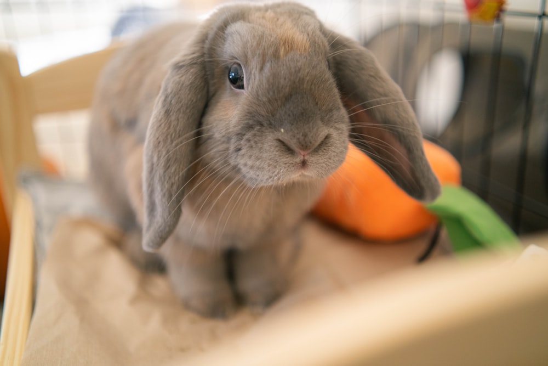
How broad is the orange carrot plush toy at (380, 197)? 7.5 centimetres
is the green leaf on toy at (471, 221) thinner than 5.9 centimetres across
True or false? true
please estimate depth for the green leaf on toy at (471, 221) 38.4 centimetres
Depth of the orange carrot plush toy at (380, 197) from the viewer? 42.1 centimetres
